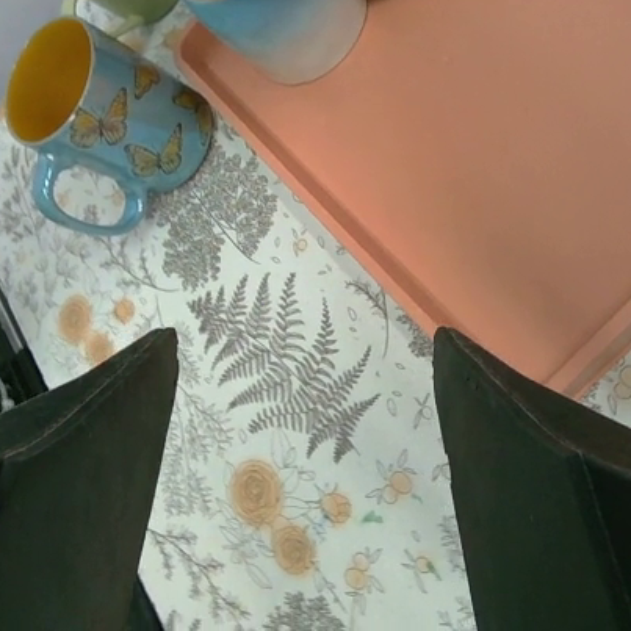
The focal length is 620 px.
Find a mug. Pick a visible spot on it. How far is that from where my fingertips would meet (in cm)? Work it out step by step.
Where the fingertips would meet: at (303, 341), depth ≈ 14.9 cm
Mug: at (91, 105), depth ≈ 36.2 cm
Ahead = object depth - fingertip depth = 36.2 - 14.9 = 21.3 cm
Right of the fingertips ≈ -12.7 cm
Down from the fingertips ≈ -11.1 cm
Distance = √(ahead² + right² + down²) = √(21.3² + (-12.7)² + (-11.1)²) = 27.2 cm
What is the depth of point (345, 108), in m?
0.383
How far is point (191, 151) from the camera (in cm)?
43.7
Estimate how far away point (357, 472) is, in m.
0.355
